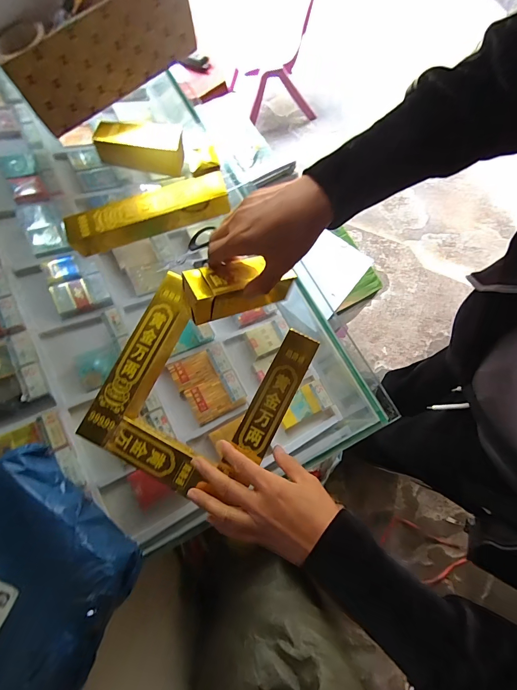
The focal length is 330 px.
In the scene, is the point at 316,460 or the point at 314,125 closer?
the point at 316,460

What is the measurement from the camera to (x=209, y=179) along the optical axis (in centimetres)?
46.1

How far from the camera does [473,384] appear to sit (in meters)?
0.430

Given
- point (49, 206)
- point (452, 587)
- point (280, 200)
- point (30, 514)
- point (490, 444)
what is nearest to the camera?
point (280, 200)

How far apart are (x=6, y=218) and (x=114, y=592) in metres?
0.631

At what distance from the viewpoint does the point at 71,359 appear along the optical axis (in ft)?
1.753

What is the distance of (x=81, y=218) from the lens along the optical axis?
455 mm

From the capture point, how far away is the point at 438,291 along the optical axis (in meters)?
1.333

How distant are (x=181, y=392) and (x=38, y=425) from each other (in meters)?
0.211

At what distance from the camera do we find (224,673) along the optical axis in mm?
798

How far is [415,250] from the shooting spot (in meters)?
1.377

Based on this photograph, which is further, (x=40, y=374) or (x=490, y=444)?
(x=40, y=374)

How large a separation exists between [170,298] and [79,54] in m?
0.390

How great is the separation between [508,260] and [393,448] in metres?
0.535

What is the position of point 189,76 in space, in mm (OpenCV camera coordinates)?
(-185, -718, 872)

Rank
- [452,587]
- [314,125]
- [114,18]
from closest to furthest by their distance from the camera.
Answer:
1. [114,18]
2. [452,587]
3. [314,125]

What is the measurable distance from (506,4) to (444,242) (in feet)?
3.768

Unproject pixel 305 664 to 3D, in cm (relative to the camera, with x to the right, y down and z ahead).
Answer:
(10.6, 71.6, 73.1)

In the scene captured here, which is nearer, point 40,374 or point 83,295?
point 40,374

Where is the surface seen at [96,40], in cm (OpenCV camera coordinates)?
(-23.1, -43.3, 46.5)

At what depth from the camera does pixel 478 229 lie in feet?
4.462

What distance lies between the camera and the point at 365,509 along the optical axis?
1154 millimetres

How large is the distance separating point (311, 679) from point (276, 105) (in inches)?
79.30
